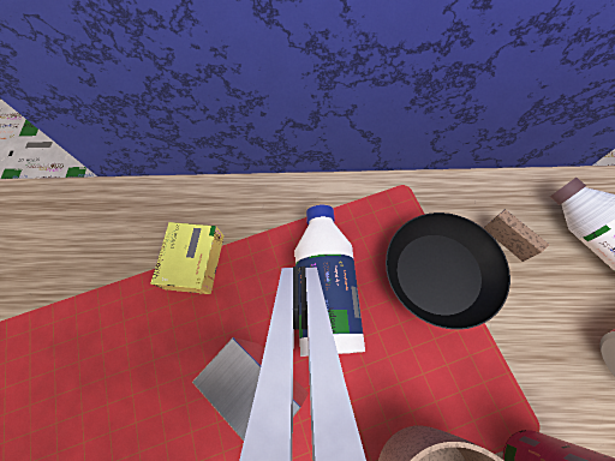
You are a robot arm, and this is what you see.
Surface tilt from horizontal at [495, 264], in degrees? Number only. 58
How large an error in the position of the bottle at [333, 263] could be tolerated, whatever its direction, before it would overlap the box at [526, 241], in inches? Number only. 6.1
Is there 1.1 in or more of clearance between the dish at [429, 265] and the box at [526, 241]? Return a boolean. False
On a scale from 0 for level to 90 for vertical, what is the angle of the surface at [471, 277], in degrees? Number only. 0
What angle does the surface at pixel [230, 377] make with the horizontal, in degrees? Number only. 0
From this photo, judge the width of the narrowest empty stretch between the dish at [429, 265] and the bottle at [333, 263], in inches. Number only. 1.2
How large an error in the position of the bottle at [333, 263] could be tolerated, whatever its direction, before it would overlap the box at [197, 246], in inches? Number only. 3.5
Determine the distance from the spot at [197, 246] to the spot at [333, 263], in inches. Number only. 5.8
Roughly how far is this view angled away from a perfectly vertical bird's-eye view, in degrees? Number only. 22
